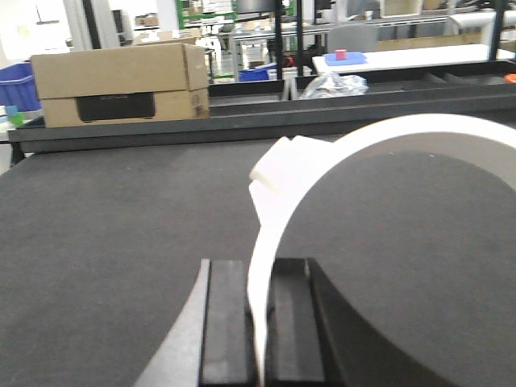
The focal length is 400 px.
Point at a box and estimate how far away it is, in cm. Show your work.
Pixel: (121, 81)
Endpoints: (37, 92), (207, 79)
Size in the image = sqrt((207 - 37)^2 + (92 - 79)^2) = 170 px
Actual size ≈ 48.4 cm
Distance = focal length * actual size / size in the image = 400 * 48.4 / 170 = 113.9 cm
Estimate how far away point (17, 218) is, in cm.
84.4
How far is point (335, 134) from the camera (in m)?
1.119
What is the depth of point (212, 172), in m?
0.967
